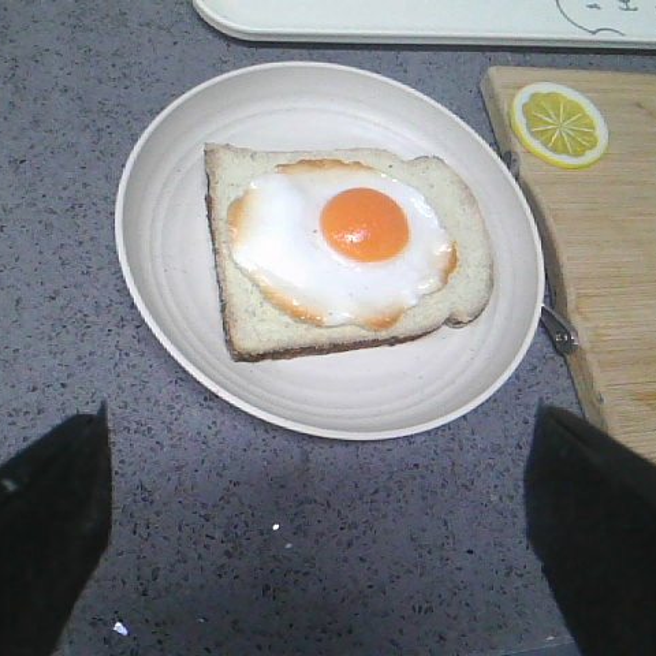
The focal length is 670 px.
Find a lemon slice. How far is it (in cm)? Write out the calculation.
Location: (556, 122)
Endpoints: (512, 101), (606, 148)
Size in pixels = sqrt((606 - 512)**2 + (148 - 101)**2) = 105 px
Real size ~ 6.1 cm
Distance from the camera = focal length * real size / size in pixels = 670 * 6.1 / 105 = 38.9 cm
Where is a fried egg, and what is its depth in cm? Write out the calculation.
Location: (338, 239)
Endpoints: (281, 165), (397, 319)
Size in pixels = sqrt((397 - 281)**2 + (319 - 165)**2) = 193 px
Real size ~ 9.1 cm
Distance from the camera = focal length * real size / size in pixels = 670 * 9.1 / 193 = 31.6 cm
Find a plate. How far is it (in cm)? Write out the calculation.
Location: (384, 392)
Endpoints: (133, 152), (527, 348)
Size in pixels = sqrt((527 - 133)**2 + (348 - 152)**2) = 440 px
Real size ~ 19.6 cm
Distance from the camera = focal length * real size / size in pixels = 670 * 19.6 / 440 = 29.8 cm
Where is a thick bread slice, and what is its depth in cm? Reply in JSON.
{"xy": [258, 331], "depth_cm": 28.5}
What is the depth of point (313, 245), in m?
0.300
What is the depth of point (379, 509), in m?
0.278
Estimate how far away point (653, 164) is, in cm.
39.2
